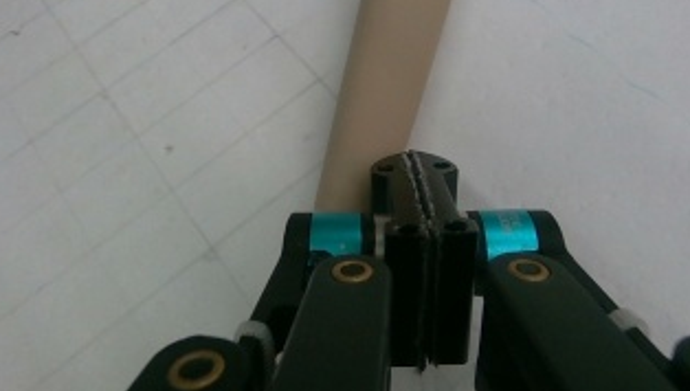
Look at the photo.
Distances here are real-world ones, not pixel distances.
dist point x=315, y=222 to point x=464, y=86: 6.0 centimetres.
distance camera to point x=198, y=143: 12.5 centimetres.
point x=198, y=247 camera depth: 11.6 centimetres.
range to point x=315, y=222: 8.6 centimetres.
